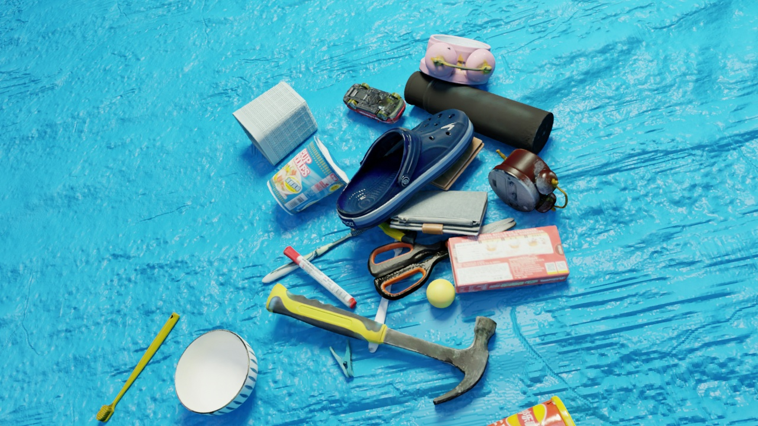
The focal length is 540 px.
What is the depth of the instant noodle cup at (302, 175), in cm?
89.0
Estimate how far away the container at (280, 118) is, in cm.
96.8
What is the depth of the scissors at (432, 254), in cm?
78.2
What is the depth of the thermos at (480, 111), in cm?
87.9
